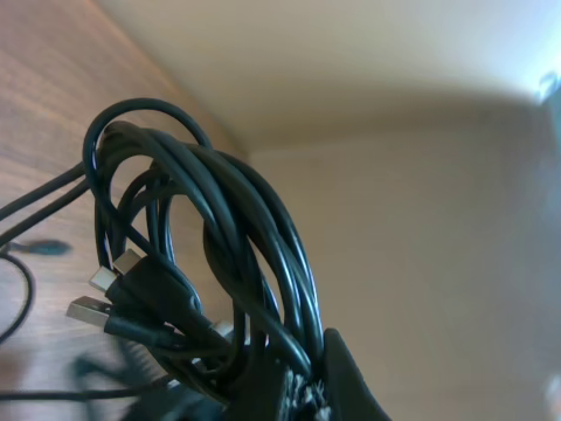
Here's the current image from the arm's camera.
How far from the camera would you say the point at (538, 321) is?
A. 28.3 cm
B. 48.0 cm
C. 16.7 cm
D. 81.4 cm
D
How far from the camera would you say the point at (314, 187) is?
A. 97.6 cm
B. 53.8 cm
A
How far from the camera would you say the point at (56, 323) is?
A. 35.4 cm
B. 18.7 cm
A
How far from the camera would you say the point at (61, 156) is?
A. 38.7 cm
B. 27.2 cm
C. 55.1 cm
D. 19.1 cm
A
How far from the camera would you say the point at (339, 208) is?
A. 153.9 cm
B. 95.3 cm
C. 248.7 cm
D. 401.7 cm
B
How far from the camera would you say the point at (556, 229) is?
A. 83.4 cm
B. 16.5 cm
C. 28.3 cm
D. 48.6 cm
A
